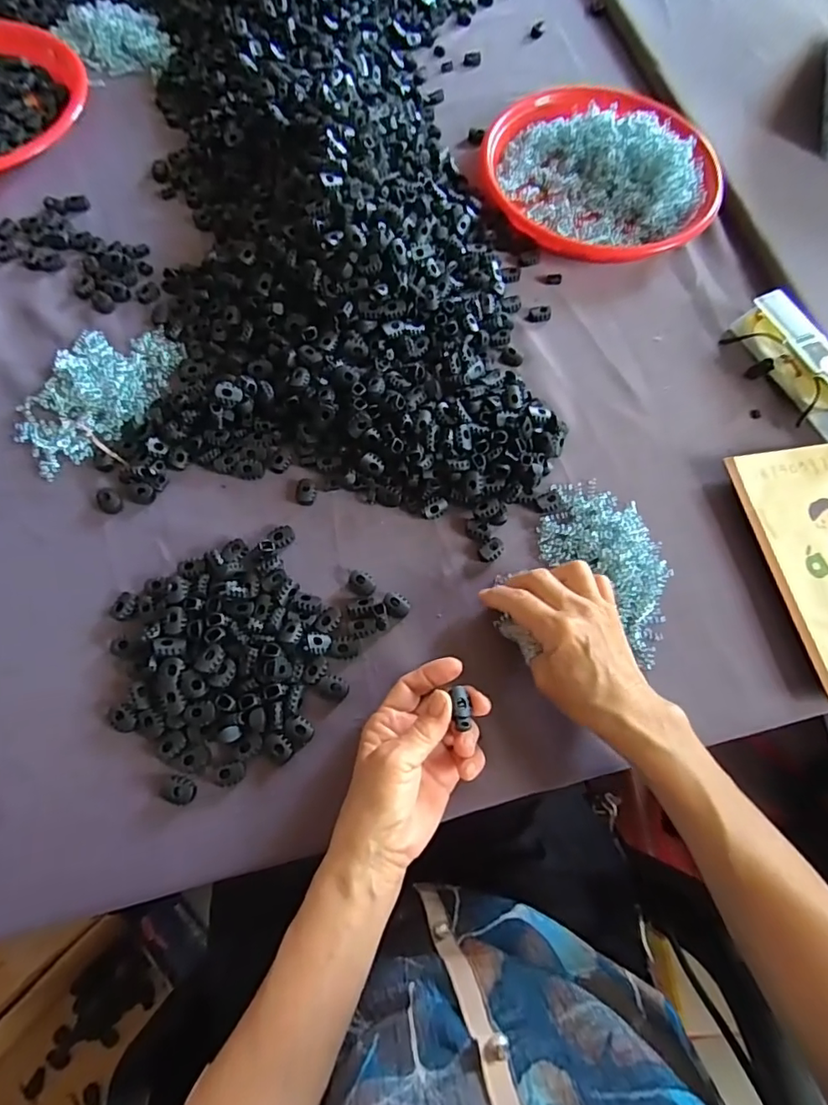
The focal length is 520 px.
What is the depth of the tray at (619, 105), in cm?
56.3
